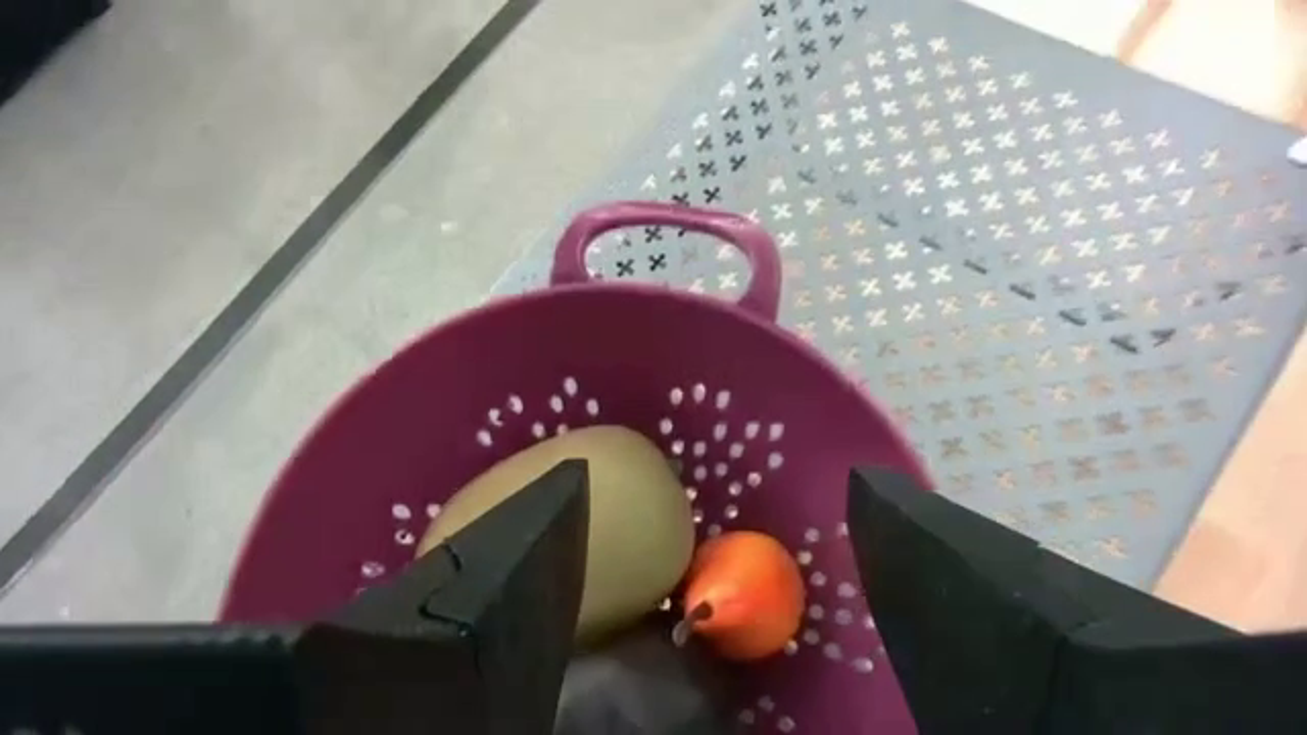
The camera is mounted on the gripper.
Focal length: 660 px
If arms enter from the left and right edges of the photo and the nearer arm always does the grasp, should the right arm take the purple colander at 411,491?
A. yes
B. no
B. no
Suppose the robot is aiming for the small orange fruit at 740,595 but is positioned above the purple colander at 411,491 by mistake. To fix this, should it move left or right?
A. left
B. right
B. right
